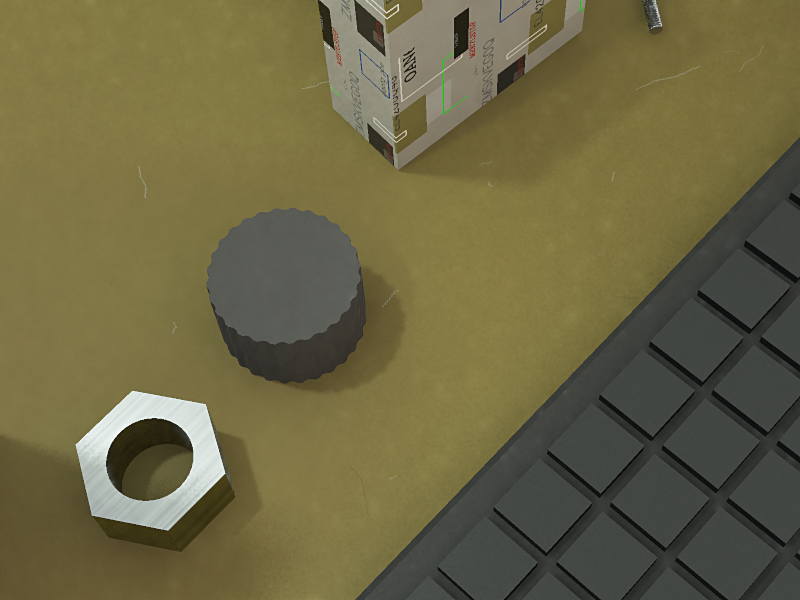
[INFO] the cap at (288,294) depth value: 0.336 m.
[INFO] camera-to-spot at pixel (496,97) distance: 0.389 m.
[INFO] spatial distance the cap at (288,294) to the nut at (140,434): 0.050 m.
